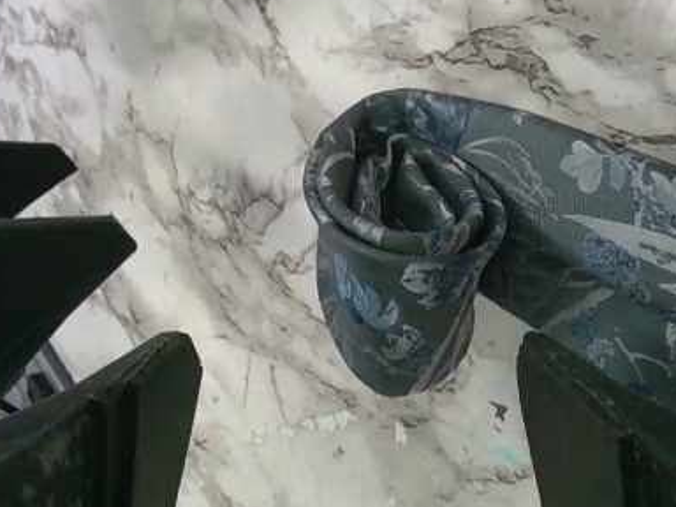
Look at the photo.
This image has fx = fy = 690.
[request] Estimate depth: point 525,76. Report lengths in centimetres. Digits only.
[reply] 18.4
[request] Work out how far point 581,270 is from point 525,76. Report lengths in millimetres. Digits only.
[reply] 56
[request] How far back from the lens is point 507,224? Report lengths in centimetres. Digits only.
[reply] 18.1
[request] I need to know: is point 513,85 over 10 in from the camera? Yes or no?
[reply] no
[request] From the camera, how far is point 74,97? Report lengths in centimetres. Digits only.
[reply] 43.5
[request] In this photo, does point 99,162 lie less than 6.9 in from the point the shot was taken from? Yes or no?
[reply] no
